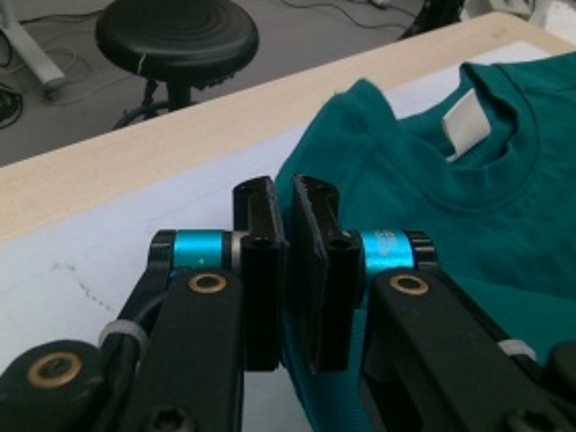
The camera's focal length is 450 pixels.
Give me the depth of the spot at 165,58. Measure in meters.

Roughly 0.758 m from the viewpoint.

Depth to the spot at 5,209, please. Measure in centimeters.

It's roughly 24.8 cm from the lens.

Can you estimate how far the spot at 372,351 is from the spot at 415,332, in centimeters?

Straight line: 1.6 cm.

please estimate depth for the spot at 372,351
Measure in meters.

Looks like 0.079 m.

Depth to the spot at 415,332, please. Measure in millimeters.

Roughly 64 mm from the viewpoint.

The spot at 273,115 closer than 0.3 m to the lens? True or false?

False

